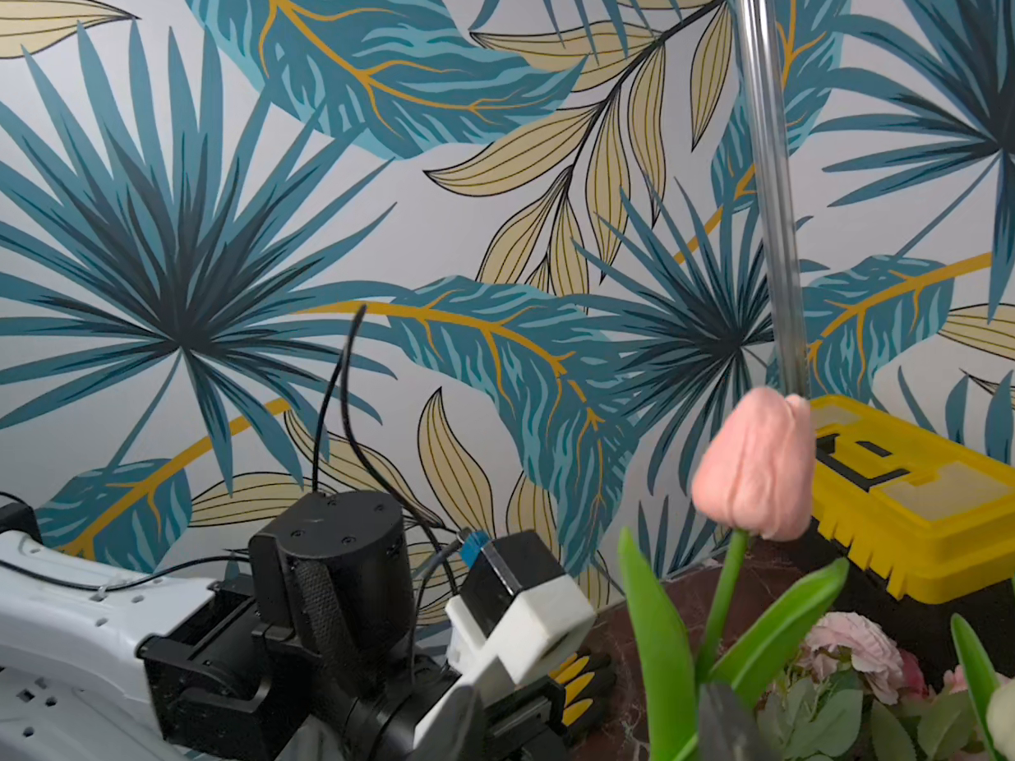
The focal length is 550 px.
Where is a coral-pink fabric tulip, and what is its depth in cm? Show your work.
Pixel: (756, 471)
Edges: (742, 529), (784, 398)
Apparent size = √((784 - 742)² + (529 - 398)²) = 138 px
Physical size ≈ 3.8 cm
Depth = focal length × physical size / apparent size = 550 × 3.8 / 138 = 15.1 cm
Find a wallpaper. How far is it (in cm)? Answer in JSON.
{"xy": [169, 131], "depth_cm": 54.5}
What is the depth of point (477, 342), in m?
0.699
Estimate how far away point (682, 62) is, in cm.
73.1
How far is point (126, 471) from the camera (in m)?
0.588
